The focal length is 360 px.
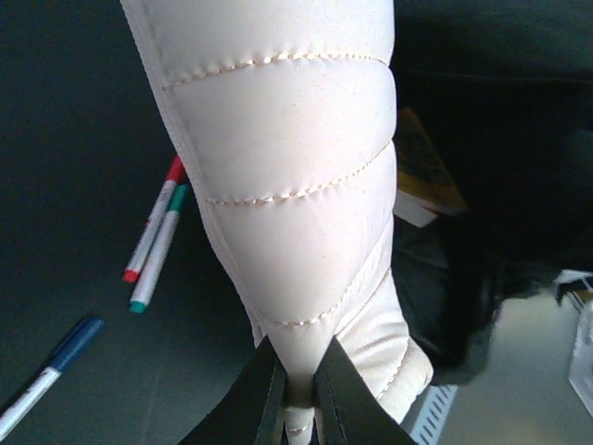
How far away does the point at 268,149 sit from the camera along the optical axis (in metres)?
0.07

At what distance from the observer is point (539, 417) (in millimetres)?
543

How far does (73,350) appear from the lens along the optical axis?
0.836 feet

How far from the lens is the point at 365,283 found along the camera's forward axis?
0.356ft

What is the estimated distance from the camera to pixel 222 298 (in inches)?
13.22

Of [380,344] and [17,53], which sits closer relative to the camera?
[380,344]

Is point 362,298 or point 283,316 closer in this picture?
point 283,316

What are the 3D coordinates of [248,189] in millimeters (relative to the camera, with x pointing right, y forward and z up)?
(-9, 71, 7)

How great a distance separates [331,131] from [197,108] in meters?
0.03

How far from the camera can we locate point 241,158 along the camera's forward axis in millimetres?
69

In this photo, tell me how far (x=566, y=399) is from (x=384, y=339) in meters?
0.69

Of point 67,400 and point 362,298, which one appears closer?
point 362,298

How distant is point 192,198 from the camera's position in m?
0.35

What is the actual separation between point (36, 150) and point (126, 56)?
0.14 metres

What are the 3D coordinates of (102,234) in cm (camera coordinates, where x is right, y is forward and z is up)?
(-16.0, 29.8, -0.7)

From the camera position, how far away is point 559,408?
0.58 meters

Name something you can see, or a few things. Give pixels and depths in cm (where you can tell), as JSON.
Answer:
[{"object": "yellow cover", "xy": [422, 167]}, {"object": "padded pouch", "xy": [296, 185], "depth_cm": 7.1}]

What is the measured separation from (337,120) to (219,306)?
0.937 feet
